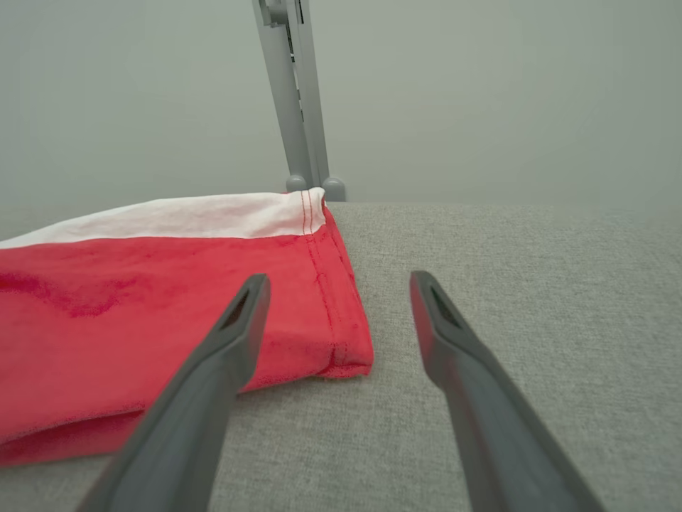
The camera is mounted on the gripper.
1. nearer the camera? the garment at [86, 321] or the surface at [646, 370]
The surface at [646, 370]
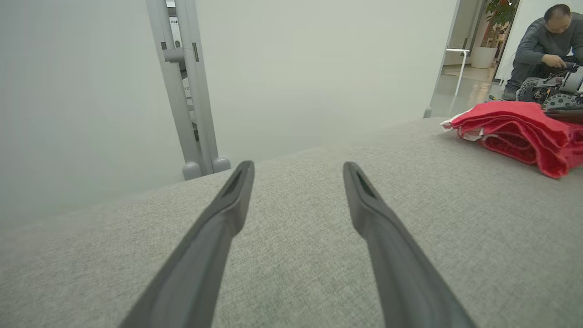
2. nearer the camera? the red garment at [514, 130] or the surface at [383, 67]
The red garment at [514, 130]
